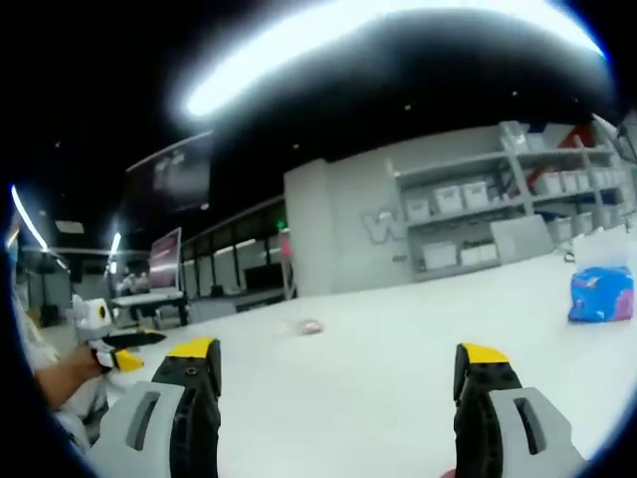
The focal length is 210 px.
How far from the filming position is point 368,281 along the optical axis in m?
3.02

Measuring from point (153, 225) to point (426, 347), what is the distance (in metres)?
1.00

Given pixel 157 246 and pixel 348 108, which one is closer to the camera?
pixel 157 246

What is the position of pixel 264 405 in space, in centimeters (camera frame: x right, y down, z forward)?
(-7.4, 17.6, 17.7)

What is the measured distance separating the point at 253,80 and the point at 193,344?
276.0 centimetres

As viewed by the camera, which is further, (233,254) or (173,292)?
(233,254)

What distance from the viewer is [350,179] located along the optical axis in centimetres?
327.0

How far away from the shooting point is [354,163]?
3.27 meters

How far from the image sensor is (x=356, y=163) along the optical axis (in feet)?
10.69

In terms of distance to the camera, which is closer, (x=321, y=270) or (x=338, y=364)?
(x=338, y=364)

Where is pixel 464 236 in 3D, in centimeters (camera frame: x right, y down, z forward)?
(173.2, -14.0, 236.2)

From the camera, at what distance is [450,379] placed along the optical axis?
0.17 metres

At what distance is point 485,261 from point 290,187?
10.612ft

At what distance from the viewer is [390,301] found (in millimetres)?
732

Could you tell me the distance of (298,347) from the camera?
38.9 cm

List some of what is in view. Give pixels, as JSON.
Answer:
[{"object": "blue bag", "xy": [600, 295]}]

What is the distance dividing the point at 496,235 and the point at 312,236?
8.885 feet

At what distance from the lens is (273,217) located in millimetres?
4035
